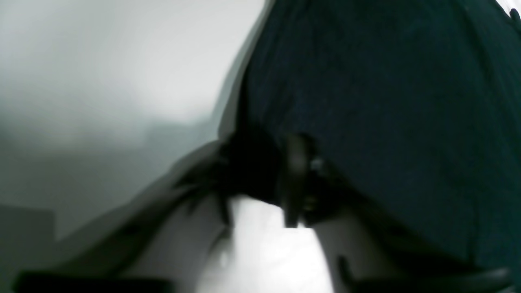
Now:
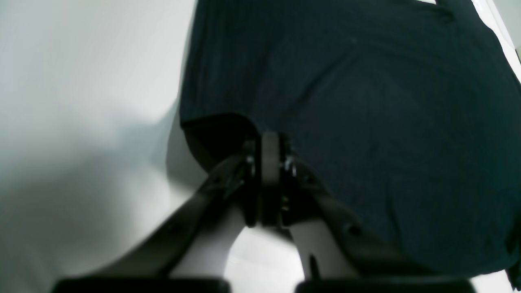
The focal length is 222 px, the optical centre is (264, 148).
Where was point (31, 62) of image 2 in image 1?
out of view
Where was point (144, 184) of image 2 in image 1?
[192, 133]
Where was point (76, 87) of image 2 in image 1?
out of view
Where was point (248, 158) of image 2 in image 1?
on the gripper
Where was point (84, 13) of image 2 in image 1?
out of view
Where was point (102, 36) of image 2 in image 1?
out of view
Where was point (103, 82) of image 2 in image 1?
out of view
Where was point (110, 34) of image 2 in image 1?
out of view
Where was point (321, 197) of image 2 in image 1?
on the gripper
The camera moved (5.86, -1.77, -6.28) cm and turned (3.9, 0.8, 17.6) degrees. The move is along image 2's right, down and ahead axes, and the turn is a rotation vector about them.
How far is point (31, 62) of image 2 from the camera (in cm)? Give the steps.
Match in image 1: out of view, so can't triangulate
Depth ≈ 19.1 cm
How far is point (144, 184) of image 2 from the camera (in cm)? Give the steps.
Match in image 1: (192, 133)
Lens distortion: small
Without the rotation = (192, 133) rotated by (-3.9, -0.8, -17.6) degrees = (190, 171)
Disparity in x = 190 − 144 = 46 px
Pixels from centre = 190 − 264 = -74 px
Depth = (focal length × move right − pixels from centre × move ahead) ÷ disparity = (222 × 5.86 − (-74) × (-6.28)) ÷ 46 = (1300.92 − 464.72) ÷ 46 = 836.2 ÷ 46 = 18.2 cm
